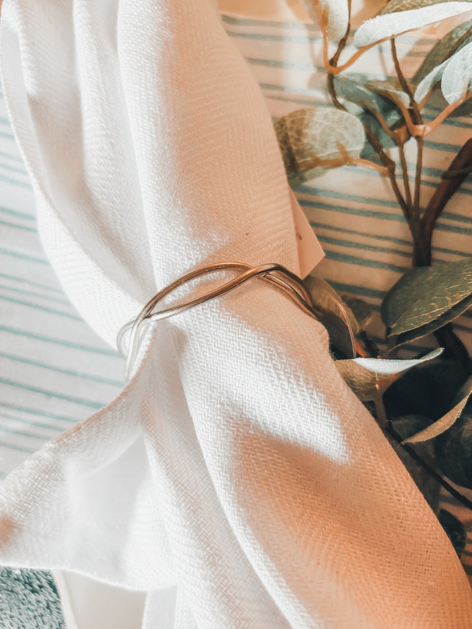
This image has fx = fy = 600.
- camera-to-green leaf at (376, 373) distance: 126 millimeters
